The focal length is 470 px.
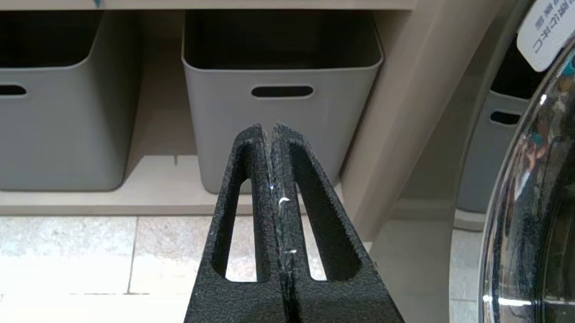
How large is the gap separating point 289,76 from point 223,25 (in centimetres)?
27.0

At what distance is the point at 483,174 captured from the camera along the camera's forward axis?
388 millimetres

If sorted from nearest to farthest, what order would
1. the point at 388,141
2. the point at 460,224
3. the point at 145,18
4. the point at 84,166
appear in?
1. the point at 460,224
2. the point at 388,141
3. the point at 84,166
4. the point at 145,18

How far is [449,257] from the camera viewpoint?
1.460 feet

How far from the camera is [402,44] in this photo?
55.8 centimetres

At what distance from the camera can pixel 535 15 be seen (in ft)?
1.06

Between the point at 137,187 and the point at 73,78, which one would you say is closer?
the point at 73,78

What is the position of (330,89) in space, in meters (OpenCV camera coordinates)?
(0.053, -0.094, 0.617)

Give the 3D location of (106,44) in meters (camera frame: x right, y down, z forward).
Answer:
(-0.260, -0.169, 0.642)

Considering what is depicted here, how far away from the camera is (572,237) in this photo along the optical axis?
13.01 inches

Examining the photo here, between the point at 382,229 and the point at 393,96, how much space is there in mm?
172

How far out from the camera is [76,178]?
0.74 m

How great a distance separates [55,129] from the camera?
2.089 feet

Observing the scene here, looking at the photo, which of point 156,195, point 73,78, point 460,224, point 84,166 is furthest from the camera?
point 156,195

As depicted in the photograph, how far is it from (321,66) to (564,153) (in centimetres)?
57.5

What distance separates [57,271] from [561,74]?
0.73m

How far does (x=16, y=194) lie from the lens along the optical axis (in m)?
0.77

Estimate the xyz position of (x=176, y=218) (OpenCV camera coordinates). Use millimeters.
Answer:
(-200, 101, 824)

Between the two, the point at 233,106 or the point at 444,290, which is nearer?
the point at 444,290

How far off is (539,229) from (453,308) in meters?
0.12

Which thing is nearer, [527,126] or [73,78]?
[527,126]

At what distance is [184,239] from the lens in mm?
802

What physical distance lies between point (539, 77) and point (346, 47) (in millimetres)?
447
